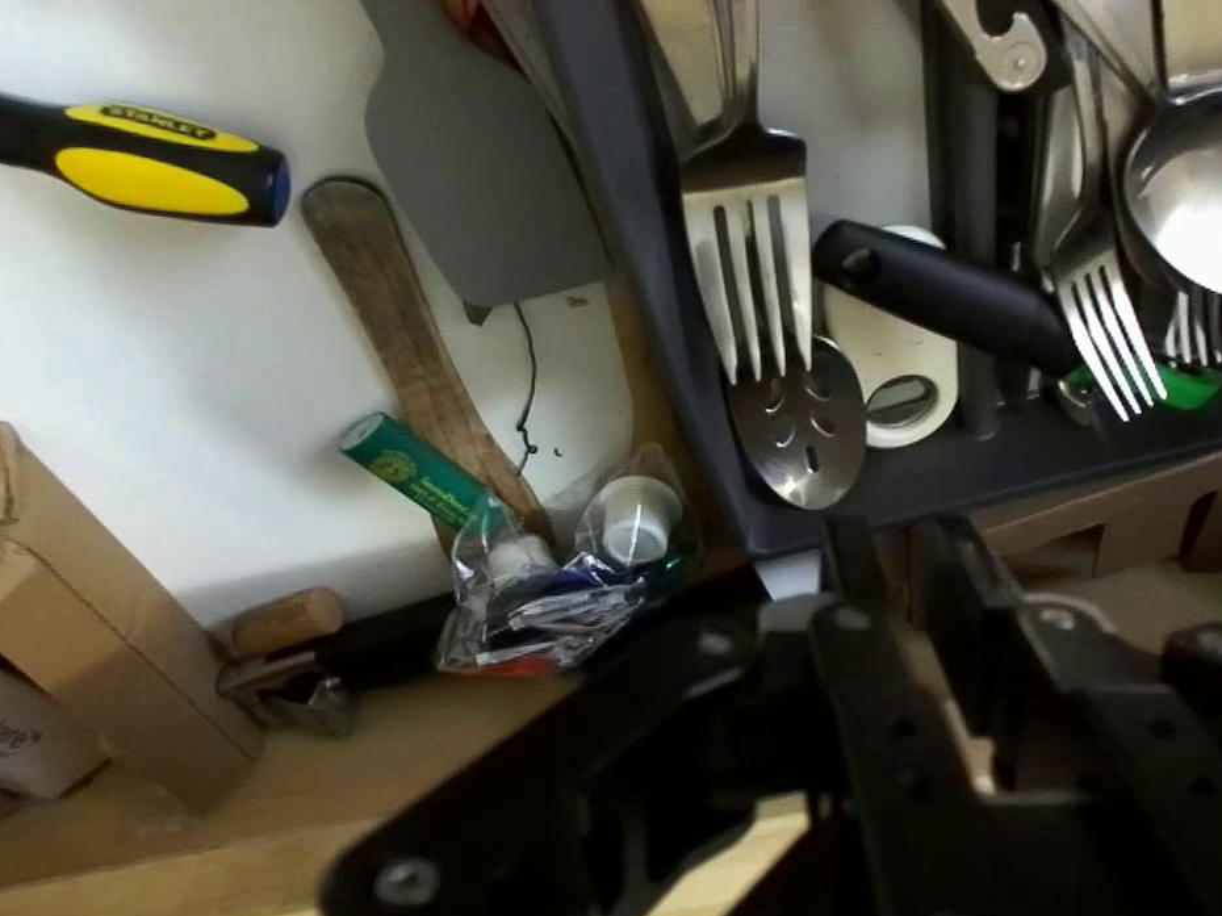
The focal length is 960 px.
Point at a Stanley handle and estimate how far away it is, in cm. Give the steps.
Position in the image: (143, 159)
Edges: (85, 191), (104, 104)
Size in the image = sqrt((104 - 85)**2 + (191 - 104)**2) = 89 px
Real size ~ 2.5 cm
Depth = focal length * real size / size in the image = 960 * 2.5 / 89 = 27.0 cm
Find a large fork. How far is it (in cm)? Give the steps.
Position in the image: (745, 168)
Edges: (682, 193), (804, 188)
Size in the image = sqrt((804 - 682)**2 + (193 - 188)**2) = 122 px
Real size ~ 3.8 cm
Depth = focal length * real size / size in the image = 960 * 3.8 / 122 = 29.9 cm
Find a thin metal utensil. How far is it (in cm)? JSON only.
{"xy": [1096, 304], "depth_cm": 33.6}
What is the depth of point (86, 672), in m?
0.389
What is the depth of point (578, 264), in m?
0.324
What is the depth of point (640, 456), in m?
0.399
